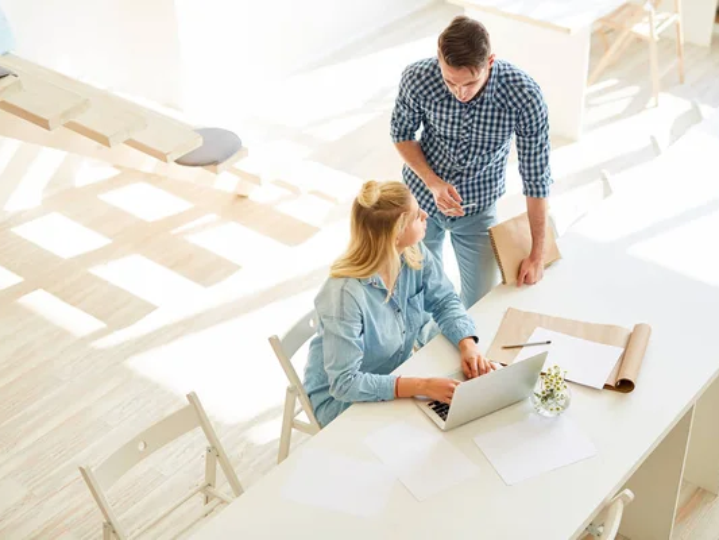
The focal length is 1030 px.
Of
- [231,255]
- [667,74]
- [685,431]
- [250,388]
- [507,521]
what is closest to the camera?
[507,521]

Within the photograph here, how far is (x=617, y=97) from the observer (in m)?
6.33

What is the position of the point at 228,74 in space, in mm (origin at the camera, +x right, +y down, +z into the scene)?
(-806, -1201, 6353)

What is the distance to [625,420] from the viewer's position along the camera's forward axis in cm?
289

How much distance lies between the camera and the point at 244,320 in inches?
186

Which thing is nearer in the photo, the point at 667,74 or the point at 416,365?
the point at 416,365

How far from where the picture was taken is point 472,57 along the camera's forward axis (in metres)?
3.06

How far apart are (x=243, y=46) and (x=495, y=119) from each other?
11.1 feet

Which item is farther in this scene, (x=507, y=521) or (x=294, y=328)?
(x=294, y=328)

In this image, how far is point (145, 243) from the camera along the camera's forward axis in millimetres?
5245

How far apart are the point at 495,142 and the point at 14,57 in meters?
2.72

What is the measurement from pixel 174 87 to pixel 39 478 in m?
2.78

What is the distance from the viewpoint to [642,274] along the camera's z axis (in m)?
3.45

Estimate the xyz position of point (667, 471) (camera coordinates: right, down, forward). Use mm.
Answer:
(983, 645, 3307)

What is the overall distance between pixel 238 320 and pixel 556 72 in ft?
7.88

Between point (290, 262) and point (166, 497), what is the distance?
1.56 metres

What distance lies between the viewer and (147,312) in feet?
15.7

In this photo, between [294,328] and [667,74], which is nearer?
[294,328]

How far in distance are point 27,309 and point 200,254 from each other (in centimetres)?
87

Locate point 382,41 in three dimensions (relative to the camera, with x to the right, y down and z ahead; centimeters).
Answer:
(16, -160, 724)

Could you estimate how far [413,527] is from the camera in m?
2.59

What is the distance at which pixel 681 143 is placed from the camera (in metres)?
4.19

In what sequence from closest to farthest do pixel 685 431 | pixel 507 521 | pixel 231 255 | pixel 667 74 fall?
pixel 507 521 → pixel 685 431 → pixel 231 255 → pixel 667 74
